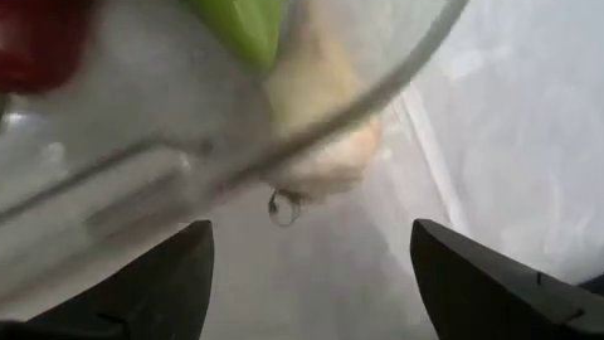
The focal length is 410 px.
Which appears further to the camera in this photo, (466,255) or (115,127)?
(115,127)

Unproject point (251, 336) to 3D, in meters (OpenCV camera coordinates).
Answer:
(-0.024, 0.077, 0.188)

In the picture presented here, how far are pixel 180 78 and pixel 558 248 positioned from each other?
178mm

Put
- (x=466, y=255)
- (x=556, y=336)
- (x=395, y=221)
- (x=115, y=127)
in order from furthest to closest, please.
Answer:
(x=395, y=221) > (x=115, y=127) > (x=466, y=255) > (x=556, y=336)

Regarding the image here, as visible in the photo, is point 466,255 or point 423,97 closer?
point 466,255

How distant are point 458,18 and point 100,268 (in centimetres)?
17.6

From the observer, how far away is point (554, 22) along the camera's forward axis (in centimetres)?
16.1

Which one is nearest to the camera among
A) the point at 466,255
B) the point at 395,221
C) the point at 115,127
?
the point at 466,255

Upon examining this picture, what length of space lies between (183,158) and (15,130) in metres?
0.07

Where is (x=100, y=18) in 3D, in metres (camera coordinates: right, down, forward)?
(-0.073, -0.055, 0.142)

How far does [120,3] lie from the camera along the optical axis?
142 mm

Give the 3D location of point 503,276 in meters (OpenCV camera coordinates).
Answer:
(0.036, 0.019, 0.076)

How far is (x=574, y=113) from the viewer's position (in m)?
0.17

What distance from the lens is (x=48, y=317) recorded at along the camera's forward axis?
0.192 feet

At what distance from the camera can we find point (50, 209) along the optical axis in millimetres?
160

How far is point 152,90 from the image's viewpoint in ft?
0.50

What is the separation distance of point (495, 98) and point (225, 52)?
4.19 inches

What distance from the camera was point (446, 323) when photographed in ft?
0.30

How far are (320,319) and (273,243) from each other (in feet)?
0.14

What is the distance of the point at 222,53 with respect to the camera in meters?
0.15

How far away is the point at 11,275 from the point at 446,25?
204mm

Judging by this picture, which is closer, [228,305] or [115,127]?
[115,127]

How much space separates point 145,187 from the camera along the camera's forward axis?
0.16m
